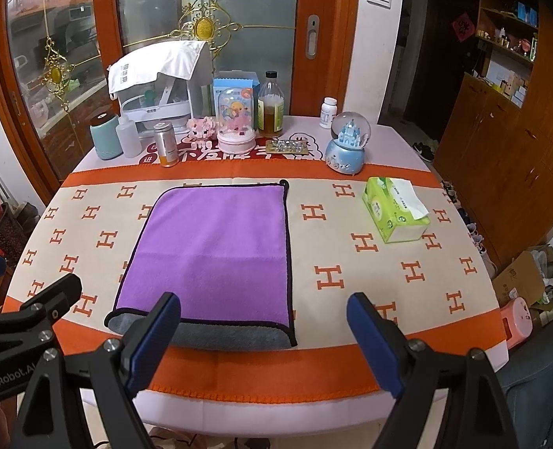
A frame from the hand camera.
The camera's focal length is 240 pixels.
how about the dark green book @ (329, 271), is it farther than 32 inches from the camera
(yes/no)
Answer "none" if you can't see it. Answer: none
Tell me the distance from the viewpoint to the point at (227, 300). Give it in inches. A rough figure will do. Reply in plain English. Answer: 14 inches.
